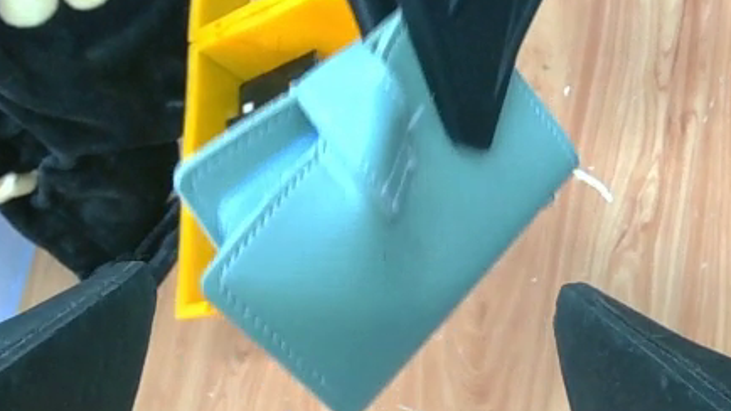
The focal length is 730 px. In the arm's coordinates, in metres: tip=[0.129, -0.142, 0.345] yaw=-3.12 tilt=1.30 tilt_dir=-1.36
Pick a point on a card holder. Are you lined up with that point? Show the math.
Card holder: at (359, 218)
Where the gripper would land, going straight down: (444, 329)
Gap right in the picture ≈ -0.004 m
Gap up in the picture ≈ 0.021 m
Picture right, in the arm's axes = (cos(yaw), sin(yaw)) = (cos(-3.12), sin(-3.12)) = (-1.000, -0.022)
Picture up, in the arm's axes = (-sin(yaw), cos(yaw)) = (0.022, -1.000)
Move = gap right × picture right + gap up × picture up = -0.004 × (-1.000, -0.022) + 0.021 × (0.022, -1.000) = (0.004, -0.021) m
Target = tip + move = (0.129, -0.142) + (0.004, -0.021) = (0.133, -0.163) m
Length of the move = √(0.004² + (-0.021)²) = 0.021 m
Lined up (within 0.02 m)? 0.021 ≥ 0.02, so no
